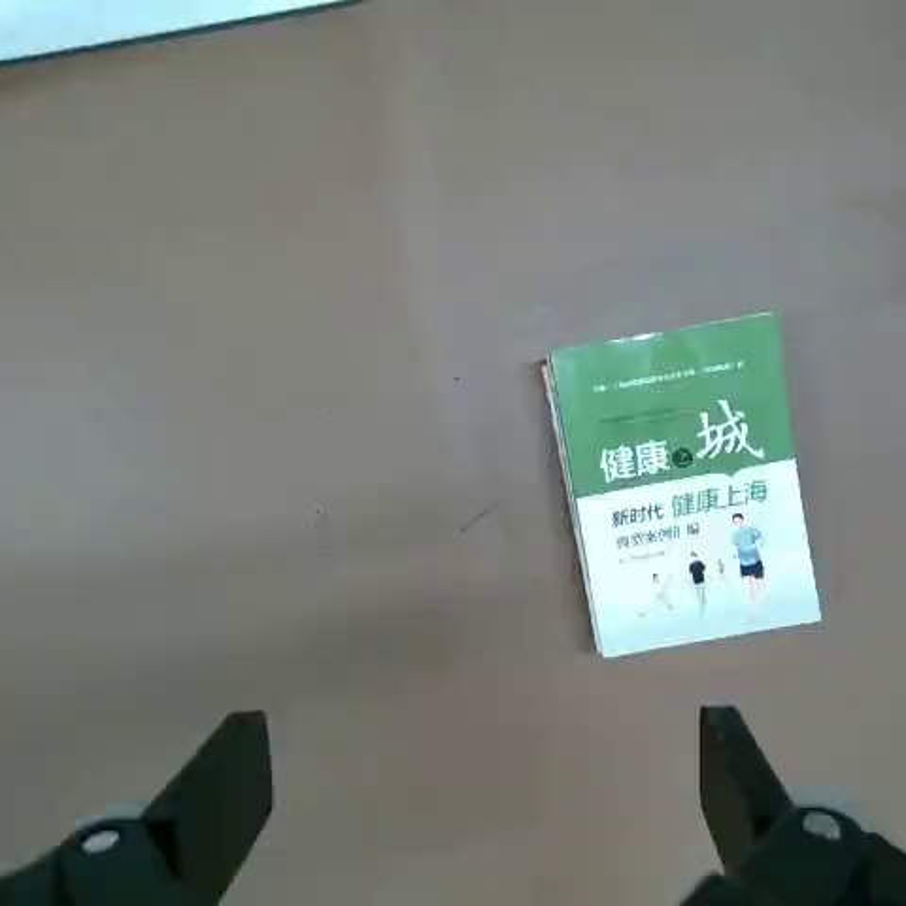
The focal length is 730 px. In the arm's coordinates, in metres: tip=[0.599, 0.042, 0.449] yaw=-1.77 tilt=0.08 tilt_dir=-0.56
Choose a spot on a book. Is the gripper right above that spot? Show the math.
Book: at (672, 429)
Spot straight below the gripper: (507, 501)
Offset right in the image: about 0.126 m
Offset up in the image: about 0.058 m
Image right, in the arm's axes = (cos(yaw), sin(yaw)) = (cos(-1.77), sin(-1.77)) = (-0.198, -0.980)
Image up, in the arm's axes = (-sin(yaw), cos(yaw)) = (0.980, -0.198)
Move = offset right * image right + offset up * image up = 0.126 * (-0.198, -0.980) + 0.058 * (0.980, -0.198) = (0.032, -0.135) m
New position = tip + move = (0.599, 0.042) + (0.032, -0.135) = (0.631, -0.093) m
Distance to move = sqrt(0.032^2 + (-0.135)^2) = 0.139 m
Lined up (within 0.02 m)? 0.139 >= 0.02, so no
